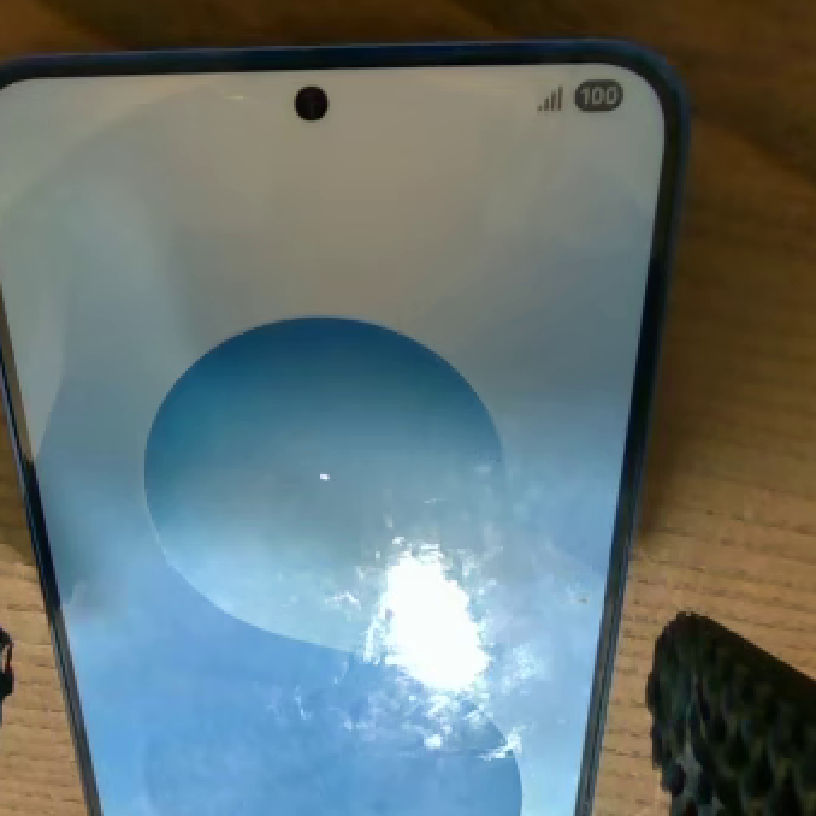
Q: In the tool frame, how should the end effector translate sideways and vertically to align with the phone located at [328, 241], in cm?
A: It's 0.1 centimeters right and 4.9 centimeters up in the gripper's frame.
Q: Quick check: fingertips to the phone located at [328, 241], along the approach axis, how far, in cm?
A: Still 1.1 centimeters.
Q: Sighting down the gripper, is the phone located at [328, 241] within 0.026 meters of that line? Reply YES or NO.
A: NO.
